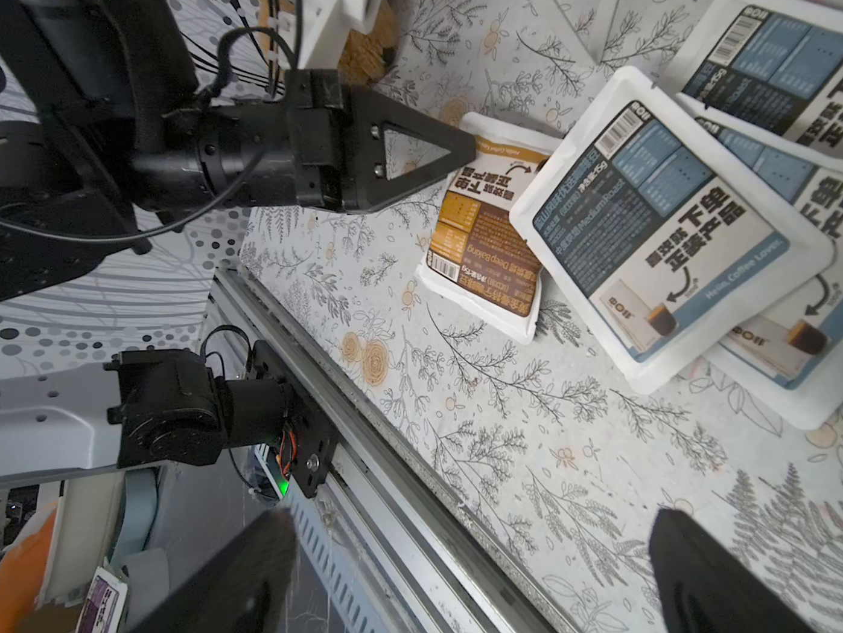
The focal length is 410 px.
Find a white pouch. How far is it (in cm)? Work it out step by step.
Pixel: (668, 248)
Edge pixels: (554, 154), (739, 321)
Apparent size = √((739 − 554)² + (321 − 154)²) = 249 px
Real size ≈ 12.0 cm
Depth = focal length × real size ÷ apparent size = 410 × 12.0 ÷ 249 = 19.8 cm
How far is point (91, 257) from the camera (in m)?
0.225
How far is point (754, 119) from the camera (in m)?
0.189
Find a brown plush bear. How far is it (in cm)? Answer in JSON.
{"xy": [371, 52], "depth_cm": 37.6}
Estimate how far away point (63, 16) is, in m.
0.177
